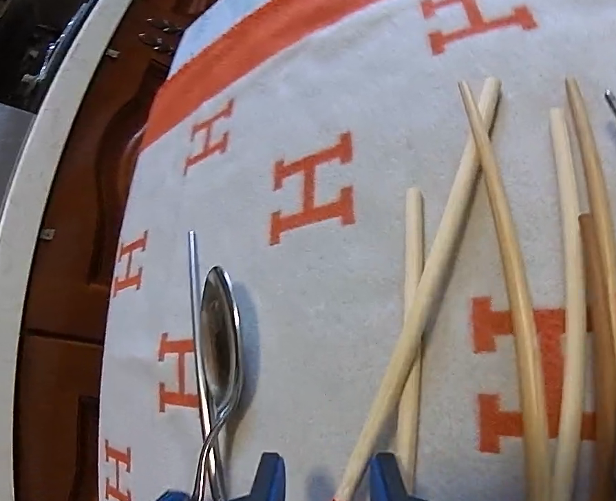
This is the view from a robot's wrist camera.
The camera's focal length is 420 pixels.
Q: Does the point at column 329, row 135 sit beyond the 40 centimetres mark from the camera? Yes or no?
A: No
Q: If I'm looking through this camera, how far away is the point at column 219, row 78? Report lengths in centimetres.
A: 28.3 centimetres.
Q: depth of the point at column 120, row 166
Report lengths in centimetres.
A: Somewhere near 43.1 centimetres.
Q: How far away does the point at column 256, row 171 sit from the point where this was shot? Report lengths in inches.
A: I'd say 8.3 inches.
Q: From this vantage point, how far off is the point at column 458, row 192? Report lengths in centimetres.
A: I'd estimate 13.0 centimetres.
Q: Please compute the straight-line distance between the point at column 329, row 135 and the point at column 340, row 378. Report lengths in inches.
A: My estimate is 4.1 inches.
